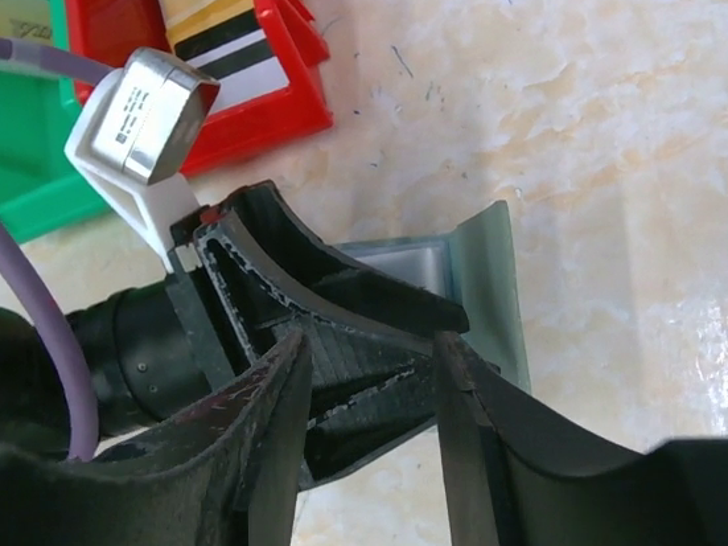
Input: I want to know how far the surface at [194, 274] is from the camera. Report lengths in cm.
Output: around 19.6 centimeters
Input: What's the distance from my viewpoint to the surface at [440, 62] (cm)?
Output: around 31.8 centimeters
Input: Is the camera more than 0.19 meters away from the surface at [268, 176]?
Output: yes
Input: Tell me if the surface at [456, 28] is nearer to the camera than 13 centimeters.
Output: no
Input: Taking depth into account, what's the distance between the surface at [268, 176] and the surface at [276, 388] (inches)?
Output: around 10.3 inches
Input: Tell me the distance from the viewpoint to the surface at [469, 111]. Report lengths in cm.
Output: around 31.0 centimeters
